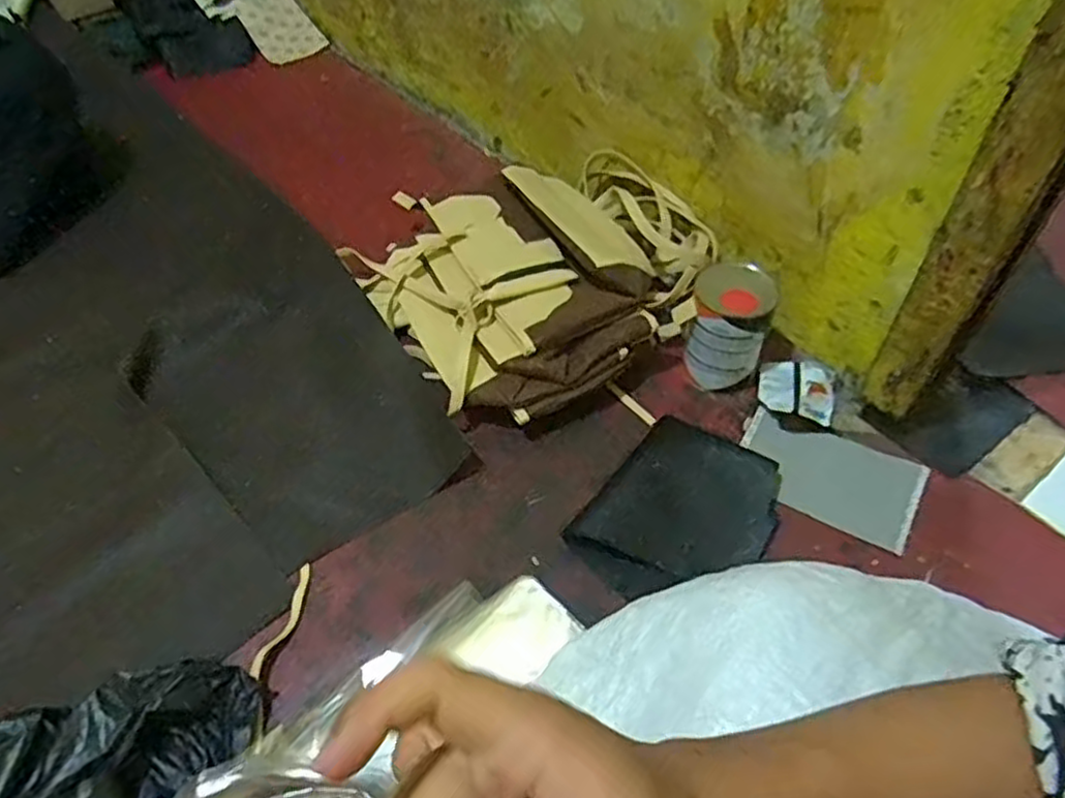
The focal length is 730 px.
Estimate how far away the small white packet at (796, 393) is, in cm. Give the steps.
Edge pixels: (756, 393), (835, 393)
True size: about 9.7 cm
Size in pixels = 835 - 756 = 79 px
Distance from the camera = focal length * true size / size in pixels = 730 * 9.7 / 79 = 89.6 cm
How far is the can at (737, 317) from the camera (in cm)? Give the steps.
Edge pixels: (739, 261), (719, 390)
True size: about 16.2 cm
Size in pixels = sqrt((739 - 719)^2 + (390 - 261)^2) = 131 px
Distance from the camera = focal length * true size / size in pixels = 730 * 16.2 / 131 = 90.3 cm
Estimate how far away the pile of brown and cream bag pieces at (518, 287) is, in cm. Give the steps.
Edge pixels: (424, 376), (681, 199)
True size: about 41.8 cm
Size in pixels = sqrt((681 - 424)^2 + (376 - 199)^2) = 312 px
Distance from the camera = focal length * true size / size in pixels = 730 * 41.8 / 312 = 97.8 cm
